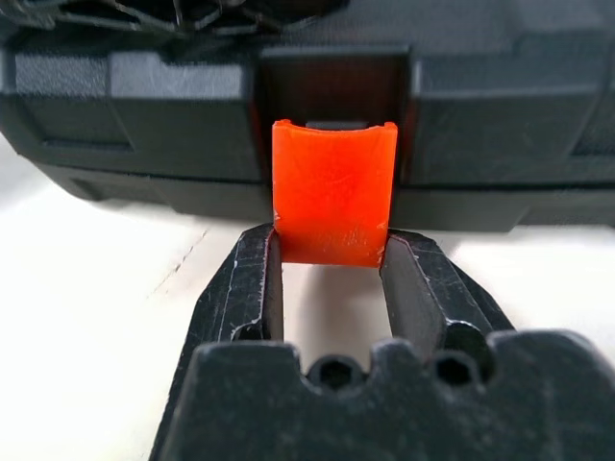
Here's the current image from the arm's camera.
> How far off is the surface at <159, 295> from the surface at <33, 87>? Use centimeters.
Just about 6.9 cm.
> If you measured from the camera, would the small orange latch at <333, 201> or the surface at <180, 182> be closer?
That would be the small orange latch at <333, 201>.
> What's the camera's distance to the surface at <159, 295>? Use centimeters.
Maybe 12.5 cm.
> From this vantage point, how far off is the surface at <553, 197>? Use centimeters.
Close to 9.9 cm.
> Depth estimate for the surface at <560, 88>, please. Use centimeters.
7.5 cm, roughly.
